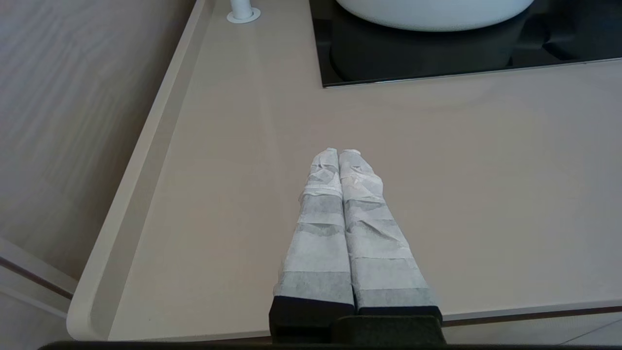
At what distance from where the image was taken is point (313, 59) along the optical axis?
1.406 ft

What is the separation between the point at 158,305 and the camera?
0.240 metres

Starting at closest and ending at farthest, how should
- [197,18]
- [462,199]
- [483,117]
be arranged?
[462,199], [483,117], [197,18]

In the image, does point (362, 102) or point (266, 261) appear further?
point (362, 102)

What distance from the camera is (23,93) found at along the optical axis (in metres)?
0.246

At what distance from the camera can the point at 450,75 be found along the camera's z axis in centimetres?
38.4

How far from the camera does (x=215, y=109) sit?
1.247 feet

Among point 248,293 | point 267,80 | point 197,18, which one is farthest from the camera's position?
point 197,18

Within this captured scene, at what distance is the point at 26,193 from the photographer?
0.792 ft

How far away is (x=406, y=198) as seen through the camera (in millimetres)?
282

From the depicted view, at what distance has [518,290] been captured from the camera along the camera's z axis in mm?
227

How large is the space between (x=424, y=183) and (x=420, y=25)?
10.23 inches

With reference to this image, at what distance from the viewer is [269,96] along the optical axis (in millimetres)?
386

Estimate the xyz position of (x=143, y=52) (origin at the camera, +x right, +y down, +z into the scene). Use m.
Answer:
(-0.218, -0.164, 0.406)

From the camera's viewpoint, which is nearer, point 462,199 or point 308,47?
point 462,199

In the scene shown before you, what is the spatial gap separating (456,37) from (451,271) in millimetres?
340

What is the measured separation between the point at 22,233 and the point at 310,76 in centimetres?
32.5

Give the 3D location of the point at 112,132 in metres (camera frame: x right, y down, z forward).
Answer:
(-0.215, -0.049, 0.339)

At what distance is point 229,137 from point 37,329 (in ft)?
0.746

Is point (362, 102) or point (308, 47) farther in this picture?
point (308, 47)

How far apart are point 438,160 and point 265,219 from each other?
17.4 centimetres

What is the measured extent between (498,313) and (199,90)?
394mm

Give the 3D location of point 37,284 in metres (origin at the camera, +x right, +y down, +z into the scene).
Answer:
(-0.207, 0.080, 0.235)
